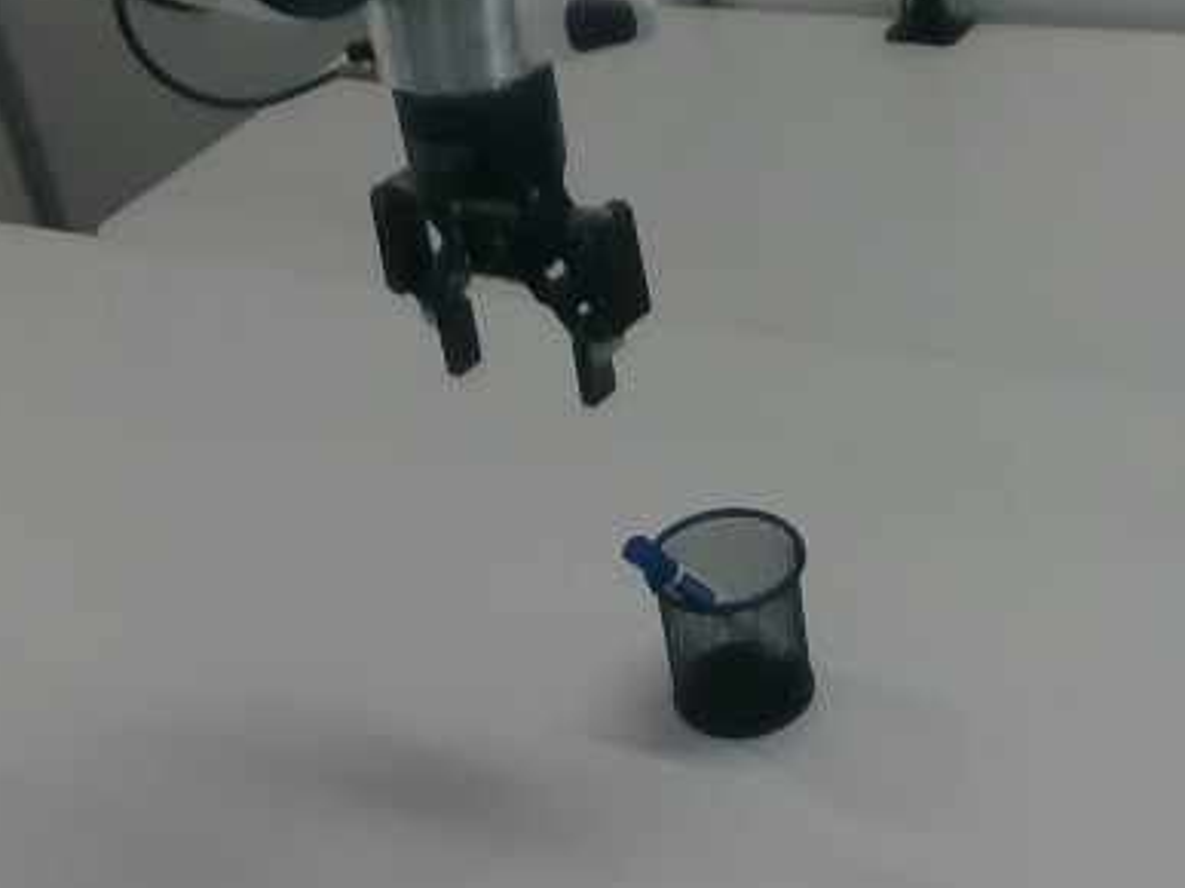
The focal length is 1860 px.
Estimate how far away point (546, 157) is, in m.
0.851
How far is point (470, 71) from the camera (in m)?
0.808
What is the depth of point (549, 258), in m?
0.877
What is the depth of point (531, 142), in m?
0.842
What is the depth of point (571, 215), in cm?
85.7
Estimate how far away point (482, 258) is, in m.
0.895
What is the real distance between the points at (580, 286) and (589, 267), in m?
0.038
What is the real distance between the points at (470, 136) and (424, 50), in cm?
4.5
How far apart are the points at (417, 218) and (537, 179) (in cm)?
9.4
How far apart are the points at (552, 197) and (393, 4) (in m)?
0.117
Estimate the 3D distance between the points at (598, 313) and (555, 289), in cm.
2.4
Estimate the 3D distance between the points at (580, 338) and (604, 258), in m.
0.050
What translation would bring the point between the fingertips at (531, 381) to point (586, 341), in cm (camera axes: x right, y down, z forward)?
3.0, -1.8, -4.7
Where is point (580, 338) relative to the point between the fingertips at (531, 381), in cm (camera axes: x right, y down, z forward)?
2.7, -1.9, -5.3
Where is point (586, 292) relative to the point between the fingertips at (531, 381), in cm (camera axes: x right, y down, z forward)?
2.9, -4.2, -4.2
